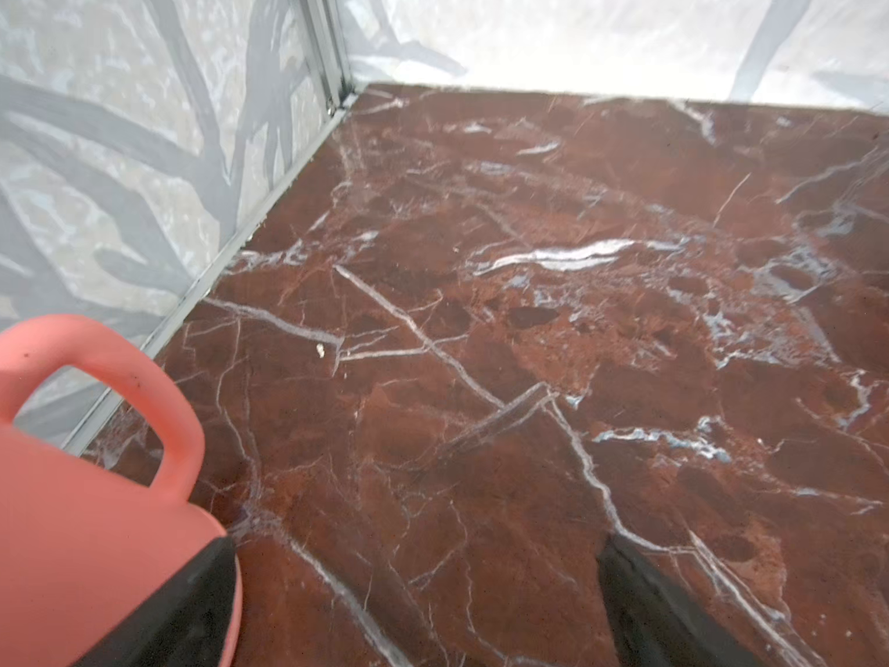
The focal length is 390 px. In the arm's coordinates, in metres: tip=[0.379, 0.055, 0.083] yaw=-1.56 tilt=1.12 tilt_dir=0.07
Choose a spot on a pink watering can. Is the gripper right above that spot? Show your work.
Pink watering can: at (13, 485)
Spot straight below the gripper: (436, 599)
Offset right in the image ≈ -0.083 m
Offset up in the image ≈ 0.011 m
Image right, in the arm's axes = (cos(yaw), sin(yaw)) = (cos(-1.56), sin(-1.56)) = (0.011, -1.000)
Image up, in the arm's axes = (-sin(yaw), cos(yaw)) = (1.000, 0.011)
Move = offset right × image right + offset up × image up = -0.083 × (0.011, -1.000) + 0.011 × (1.000, 0.011) = (0.010, 0.083) m
Target = tip + move = (0.379, 0.055) + (0.010, 0.083) = (0.389, 0.138) m
Distance to move = √(0.010² + 0.083²) = 0.084 m
Lined up (within 0.02 m)? 0.084 ≥ 0.02, so no
